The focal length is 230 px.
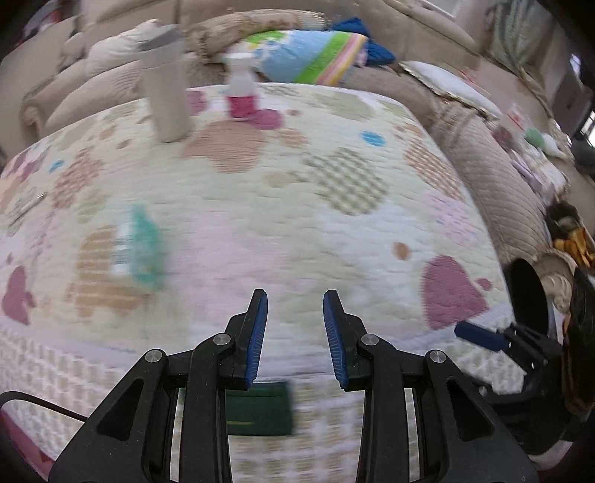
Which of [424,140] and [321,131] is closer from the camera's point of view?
[321,131]

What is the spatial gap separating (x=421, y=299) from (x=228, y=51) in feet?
3.249

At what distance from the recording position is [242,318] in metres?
0.093

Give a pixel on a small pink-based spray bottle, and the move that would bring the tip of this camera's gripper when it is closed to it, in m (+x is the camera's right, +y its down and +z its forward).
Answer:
[242, 86], offset (-0.074, -0.259, 0.135)

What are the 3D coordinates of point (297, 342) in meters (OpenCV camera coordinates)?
(0.002, 0.082, 0.176)

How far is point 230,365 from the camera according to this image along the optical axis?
69 millimetres

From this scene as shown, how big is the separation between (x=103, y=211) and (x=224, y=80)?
77.4 centimetres

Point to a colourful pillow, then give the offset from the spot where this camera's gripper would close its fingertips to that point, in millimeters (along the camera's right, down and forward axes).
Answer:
(316, 55), offset (88, -782, 557)

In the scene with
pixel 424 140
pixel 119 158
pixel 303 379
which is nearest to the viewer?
pixel 303 379

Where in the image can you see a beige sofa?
[494, 178]

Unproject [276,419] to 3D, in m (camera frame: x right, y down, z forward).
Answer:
(-0.014, 0.133, 0.134)

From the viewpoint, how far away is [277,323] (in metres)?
0.182

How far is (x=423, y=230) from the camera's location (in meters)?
0.251

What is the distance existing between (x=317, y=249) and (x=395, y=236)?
0.095m

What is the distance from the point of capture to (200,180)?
0.246 m

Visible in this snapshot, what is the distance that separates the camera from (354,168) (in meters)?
0.284

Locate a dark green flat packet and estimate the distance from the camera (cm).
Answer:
[260,408], 13.6 cm

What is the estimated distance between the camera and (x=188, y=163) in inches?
10.18

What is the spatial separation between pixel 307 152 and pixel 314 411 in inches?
11.55

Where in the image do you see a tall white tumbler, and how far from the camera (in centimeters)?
[167, 93], 21.3 centimeters

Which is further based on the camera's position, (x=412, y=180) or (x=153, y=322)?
(x=412, y=180)

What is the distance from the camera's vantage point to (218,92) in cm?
36.3

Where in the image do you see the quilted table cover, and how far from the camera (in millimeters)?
(282,207), 240 millimeters
